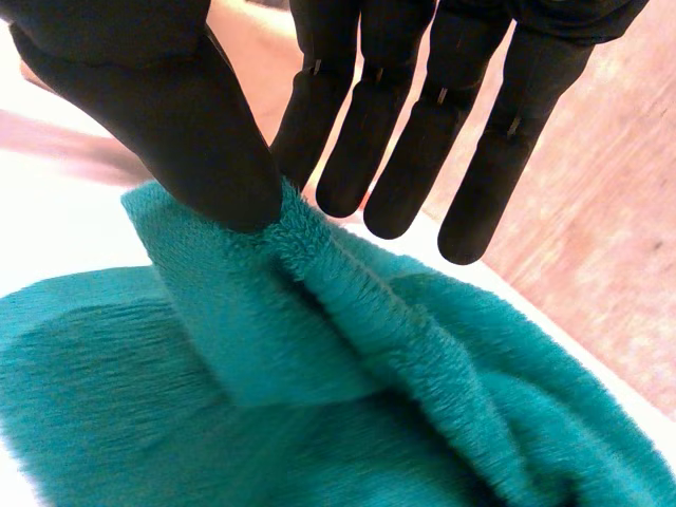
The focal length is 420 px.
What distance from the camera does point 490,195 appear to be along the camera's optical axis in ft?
0.41

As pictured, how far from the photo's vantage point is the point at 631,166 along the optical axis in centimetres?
49.4

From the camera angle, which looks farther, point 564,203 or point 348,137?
point 564,203

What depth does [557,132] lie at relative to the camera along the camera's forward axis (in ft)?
1.79

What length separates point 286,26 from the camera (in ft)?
0.98

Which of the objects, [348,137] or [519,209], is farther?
[519,209]

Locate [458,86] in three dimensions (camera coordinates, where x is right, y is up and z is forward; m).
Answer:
(0.038, 0.050, 0.125)

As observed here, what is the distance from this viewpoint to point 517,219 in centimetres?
58.0

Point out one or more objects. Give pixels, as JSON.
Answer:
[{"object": "towel", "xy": [263, 423]}]

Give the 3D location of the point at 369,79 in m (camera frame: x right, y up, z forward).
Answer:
(0.011, 0.054, 0.132)

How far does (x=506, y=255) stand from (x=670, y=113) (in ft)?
0.80

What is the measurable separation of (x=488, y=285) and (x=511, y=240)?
0.317 ft

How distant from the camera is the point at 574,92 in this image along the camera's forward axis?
534 millimetres

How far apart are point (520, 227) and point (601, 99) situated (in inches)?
7.26

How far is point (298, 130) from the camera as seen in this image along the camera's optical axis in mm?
133

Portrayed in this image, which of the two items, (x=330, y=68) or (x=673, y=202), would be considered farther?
(x=673, y=202)

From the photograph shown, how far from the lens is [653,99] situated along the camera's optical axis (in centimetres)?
48.2

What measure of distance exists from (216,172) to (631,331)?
567mm
